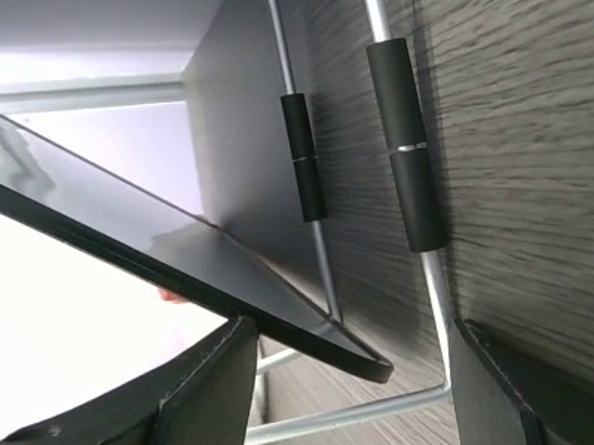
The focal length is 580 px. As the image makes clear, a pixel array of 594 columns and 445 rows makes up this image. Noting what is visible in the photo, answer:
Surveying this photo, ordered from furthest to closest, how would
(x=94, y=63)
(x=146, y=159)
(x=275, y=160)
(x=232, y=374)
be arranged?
1. (x=146, y=159)
2. (x=94, y=63)
3. (x=275, y=160)
4. (x=232, y=374)

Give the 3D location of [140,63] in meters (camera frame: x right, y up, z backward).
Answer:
(-0.161, 0.165, -0.634)

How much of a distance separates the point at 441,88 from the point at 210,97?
394 mm

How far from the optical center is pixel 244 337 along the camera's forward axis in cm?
13.2

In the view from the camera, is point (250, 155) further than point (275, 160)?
Yes

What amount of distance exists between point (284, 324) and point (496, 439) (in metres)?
0.070

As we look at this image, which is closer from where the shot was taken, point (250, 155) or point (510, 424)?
point (510, 424)

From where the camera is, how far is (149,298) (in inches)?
29.73

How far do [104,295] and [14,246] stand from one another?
0.114 metres

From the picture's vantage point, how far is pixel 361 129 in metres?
0.194

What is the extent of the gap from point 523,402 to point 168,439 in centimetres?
5.2

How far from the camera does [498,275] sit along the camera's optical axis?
12.7 cm

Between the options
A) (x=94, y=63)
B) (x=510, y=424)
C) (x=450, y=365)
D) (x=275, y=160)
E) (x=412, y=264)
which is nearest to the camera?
(x=510, y=424)

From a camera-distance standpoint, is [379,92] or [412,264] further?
[412,264]

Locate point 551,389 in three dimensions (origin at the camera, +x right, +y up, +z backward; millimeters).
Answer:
(41, -27, -88)

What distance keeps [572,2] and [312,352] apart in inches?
4.05

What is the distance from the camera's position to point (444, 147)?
0.142 metres

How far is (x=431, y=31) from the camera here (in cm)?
14.1

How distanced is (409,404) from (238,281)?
0.065 meters

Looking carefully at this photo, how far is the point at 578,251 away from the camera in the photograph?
0.329 ft

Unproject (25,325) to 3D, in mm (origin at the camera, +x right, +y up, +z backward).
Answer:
(-320, -124, -720)

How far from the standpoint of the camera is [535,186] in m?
0.110

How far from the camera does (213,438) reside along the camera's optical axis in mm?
106
